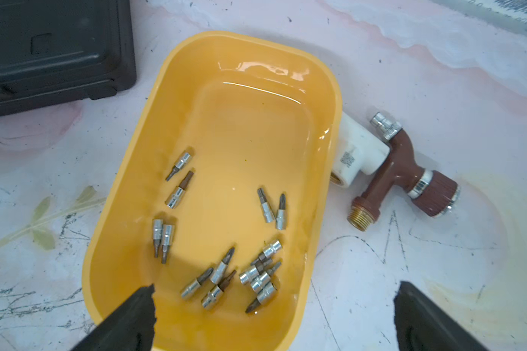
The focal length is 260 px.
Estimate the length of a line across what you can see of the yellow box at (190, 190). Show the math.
True span: about 16.2 cm
Edge pixels: (120, 167), (318, 233)
Apparent span = sqrt((318 - 120)^2 + (233 - 167)^2) = 209 px
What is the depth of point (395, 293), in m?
0.243
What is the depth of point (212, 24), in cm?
31.8
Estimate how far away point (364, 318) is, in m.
0.238
